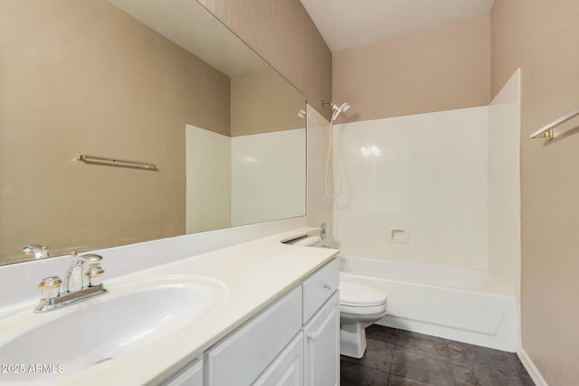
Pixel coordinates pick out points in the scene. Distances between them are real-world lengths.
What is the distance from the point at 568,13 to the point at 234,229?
1843 mm

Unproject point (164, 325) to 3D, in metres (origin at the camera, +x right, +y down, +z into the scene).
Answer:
(-0.34, 0.36, 0.69)

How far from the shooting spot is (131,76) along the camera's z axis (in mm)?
900

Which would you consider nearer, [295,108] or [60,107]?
[60,107]

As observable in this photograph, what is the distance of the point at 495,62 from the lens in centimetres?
207

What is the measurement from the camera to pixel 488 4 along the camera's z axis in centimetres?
206

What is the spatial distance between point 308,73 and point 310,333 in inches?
79.1

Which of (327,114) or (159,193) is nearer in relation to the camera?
(159,193)

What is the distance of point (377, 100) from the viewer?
257 cm

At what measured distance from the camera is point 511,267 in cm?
172

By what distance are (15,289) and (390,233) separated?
252 centimetres

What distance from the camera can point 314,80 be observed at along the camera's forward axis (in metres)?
2.31

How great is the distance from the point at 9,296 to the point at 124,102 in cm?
63

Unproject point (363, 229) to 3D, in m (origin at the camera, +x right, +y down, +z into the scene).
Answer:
(0.77, 0.38, 2.61)

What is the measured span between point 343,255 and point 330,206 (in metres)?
0.53

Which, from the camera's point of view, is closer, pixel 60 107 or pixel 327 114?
pixel 60 107

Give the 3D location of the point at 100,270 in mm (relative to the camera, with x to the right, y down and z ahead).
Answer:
(-486, 201, 648)

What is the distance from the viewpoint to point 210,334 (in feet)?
1.57

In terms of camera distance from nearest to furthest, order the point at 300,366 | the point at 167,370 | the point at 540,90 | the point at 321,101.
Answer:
the point at 167,370, the point at 300,366, the point at 540,90, the point at 321,101

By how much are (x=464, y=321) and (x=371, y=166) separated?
1.48m

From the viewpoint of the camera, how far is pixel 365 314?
1.50m

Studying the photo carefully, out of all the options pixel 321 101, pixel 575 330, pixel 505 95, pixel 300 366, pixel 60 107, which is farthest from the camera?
pixel 321 101

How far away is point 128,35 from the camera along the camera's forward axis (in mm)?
894
